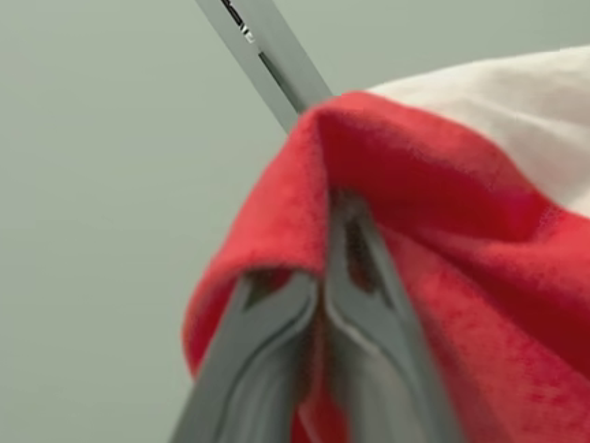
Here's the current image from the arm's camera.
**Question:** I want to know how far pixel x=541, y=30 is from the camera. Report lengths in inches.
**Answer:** 39.8 in from the camera.

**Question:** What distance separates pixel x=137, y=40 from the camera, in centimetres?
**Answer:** Pixel x=137, y=40 sits about 65.1 cm away.

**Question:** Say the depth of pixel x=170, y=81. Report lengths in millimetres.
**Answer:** Pixel x=170, y=81 sits about 664 mm away.

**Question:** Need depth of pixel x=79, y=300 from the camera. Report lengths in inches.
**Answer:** The camera is 22.8 in from pixel x=79, y=300.

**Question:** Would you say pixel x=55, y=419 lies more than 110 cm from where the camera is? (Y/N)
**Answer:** N.

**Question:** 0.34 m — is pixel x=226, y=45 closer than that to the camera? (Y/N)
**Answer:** N.

